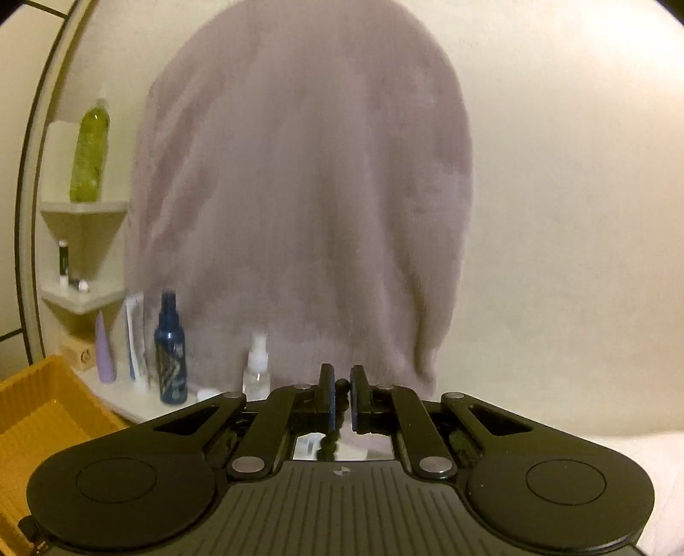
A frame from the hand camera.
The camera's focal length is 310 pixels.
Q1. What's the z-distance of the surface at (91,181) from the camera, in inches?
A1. around 12.5 inches

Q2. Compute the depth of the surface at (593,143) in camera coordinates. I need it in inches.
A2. around 11.3 inches

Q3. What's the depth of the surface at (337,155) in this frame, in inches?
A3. around 11.9 inches

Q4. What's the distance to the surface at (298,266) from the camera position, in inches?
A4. around 13.3 inches

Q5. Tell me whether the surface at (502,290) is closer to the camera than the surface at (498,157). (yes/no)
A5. no

